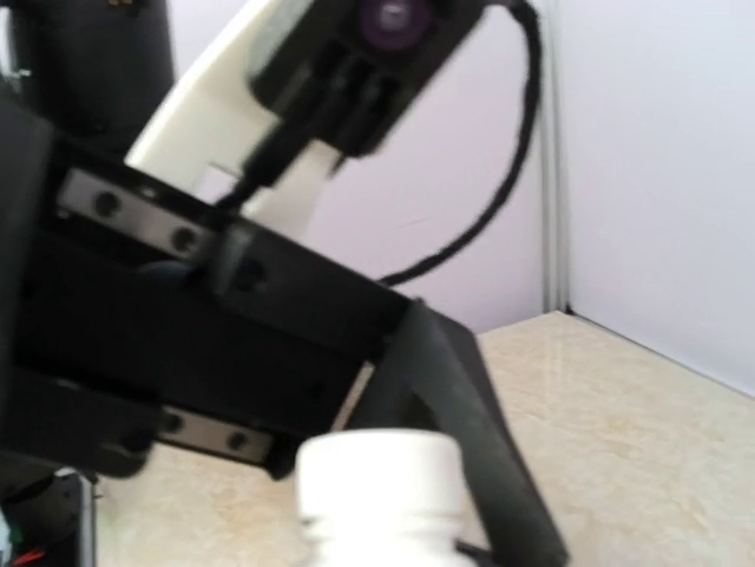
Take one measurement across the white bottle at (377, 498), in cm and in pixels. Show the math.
Physical span ≈ 2.4 cm
Endpoints: (299, 498), (464, 498)
Span in the image = 464 - 299 = 165 px
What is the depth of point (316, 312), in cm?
14.5
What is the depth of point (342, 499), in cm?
7.8
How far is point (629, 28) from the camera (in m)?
0.719
